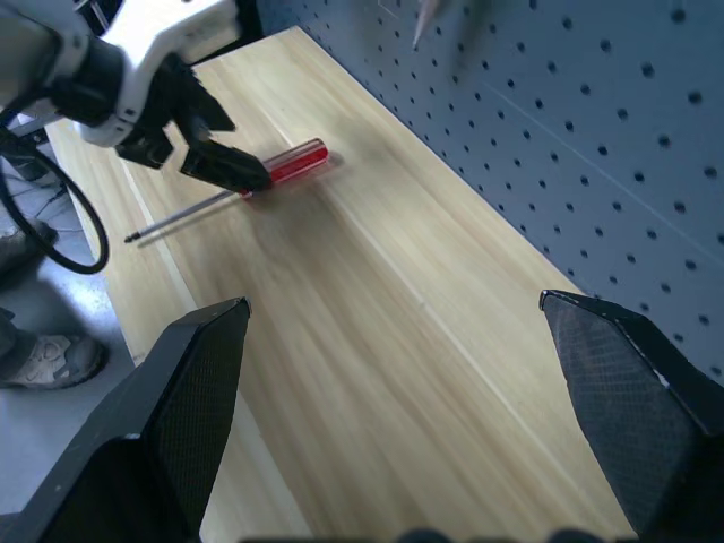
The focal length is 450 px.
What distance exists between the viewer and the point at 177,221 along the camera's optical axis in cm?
36.9

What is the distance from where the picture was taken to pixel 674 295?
0.248 meters

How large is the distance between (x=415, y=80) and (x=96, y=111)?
23.7 cm

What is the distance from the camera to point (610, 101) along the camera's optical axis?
0.220 meters

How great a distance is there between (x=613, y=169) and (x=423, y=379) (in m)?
0.165

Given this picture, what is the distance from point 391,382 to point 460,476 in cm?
6.8

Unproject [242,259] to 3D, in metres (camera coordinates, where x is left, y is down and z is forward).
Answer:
(0.088, -0.010, 0.345)

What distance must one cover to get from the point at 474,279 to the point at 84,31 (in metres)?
0.277

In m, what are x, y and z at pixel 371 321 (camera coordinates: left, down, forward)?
(-0.010, 0.034, 0.311)

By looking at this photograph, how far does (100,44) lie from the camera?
23.1 centimetres

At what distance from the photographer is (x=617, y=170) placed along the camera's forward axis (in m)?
0.238

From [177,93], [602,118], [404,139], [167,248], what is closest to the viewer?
[602,118]

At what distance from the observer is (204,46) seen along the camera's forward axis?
0.249m

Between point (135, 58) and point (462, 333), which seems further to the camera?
point (462, 333)

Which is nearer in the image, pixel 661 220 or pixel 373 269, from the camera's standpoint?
pixel 661 220

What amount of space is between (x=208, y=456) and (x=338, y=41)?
17.88 inches

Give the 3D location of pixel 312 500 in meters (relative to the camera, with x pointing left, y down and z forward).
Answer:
(0.025, 0.131, 0.254)

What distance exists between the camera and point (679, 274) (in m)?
0.238

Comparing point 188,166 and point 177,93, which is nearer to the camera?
point 177,93

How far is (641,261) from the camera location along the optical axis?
0.255 meters

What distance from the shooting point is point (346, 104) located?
0.435 meters

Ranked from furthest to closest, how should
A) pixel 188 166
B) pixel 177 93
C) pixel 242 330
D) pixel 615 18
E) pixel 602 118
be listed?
1. pixel 188 166
2. pixel 177 93
3. pixel 602 118
4. pixel 615 18
5. pixel 242 330

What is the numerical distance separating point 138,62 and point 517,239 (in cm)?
27.5
